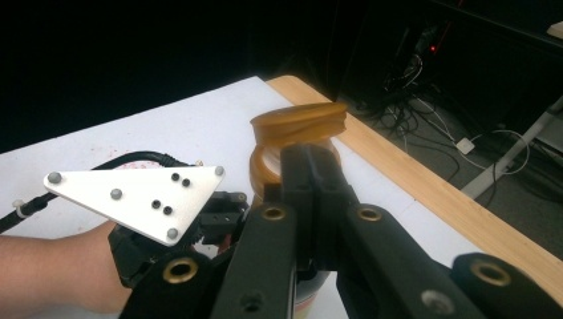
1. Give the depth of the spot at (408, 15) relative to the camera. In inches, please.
In this image, the depth of the spot at (408, 15) is roughly 53.8 inches.
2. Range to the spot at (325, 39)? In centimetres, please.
In camera coordinates, the spot at (325, 39) has a depth of 137.2 centimetres.
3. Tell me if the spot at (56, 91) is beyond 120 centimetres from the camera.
no
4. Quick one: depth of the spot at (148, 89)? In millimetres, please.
In camera coordinates, the spot at (148, 89) has a depth of 1045 millimetres.
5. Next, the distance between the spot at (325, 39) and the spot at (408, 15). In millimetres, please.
The distance from the spot at (325, 39) to the spot at (408, 15) is 410 millimetres.
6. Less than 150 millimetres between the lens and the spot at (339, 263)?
yes
